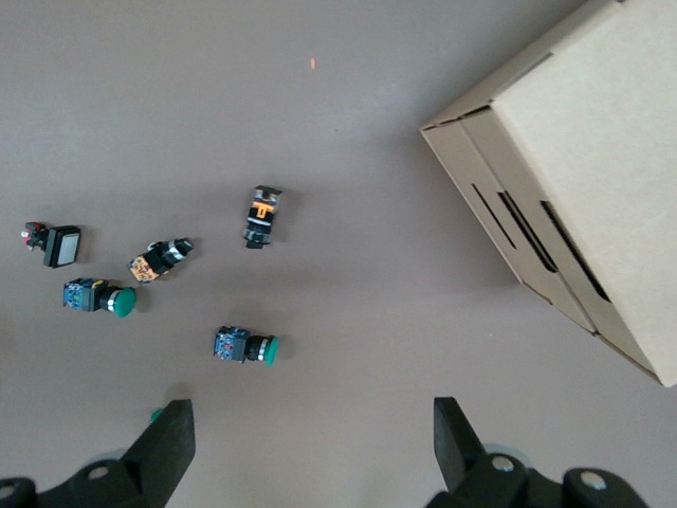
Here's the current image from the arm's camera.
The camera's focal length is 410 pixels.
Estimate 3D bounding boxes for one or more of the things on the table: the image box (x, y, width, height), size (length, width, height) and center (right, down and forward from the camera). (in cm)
- small black robot: [243, 185, 38, 64], [7.7, 3.2, 3.6], [-9.2, -4.4, 50.2] cm
- small black robot: [21, 222, 60, 46], [6.7, 4.9, 3.3], [-36.4, -1.6, 51.3] cm
- small black robot: [128, 238, 66, 46], [8.0, 3.6, 2.7], [-22.2, 0.3, 51.8] cm

